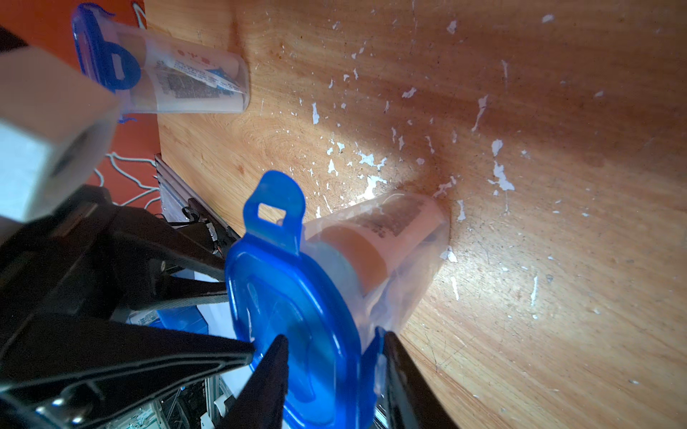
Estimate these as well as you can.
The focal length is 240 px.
how far left right up down to get on the blue four-tab lid seen at (284, 298)
2.1 centimetres to the left, then 1.6 centimetres up

How far forward must the end effector still travel before its fingertips come level with the blue four-tab lid seen at (284, 298)?
0.7 centimetres

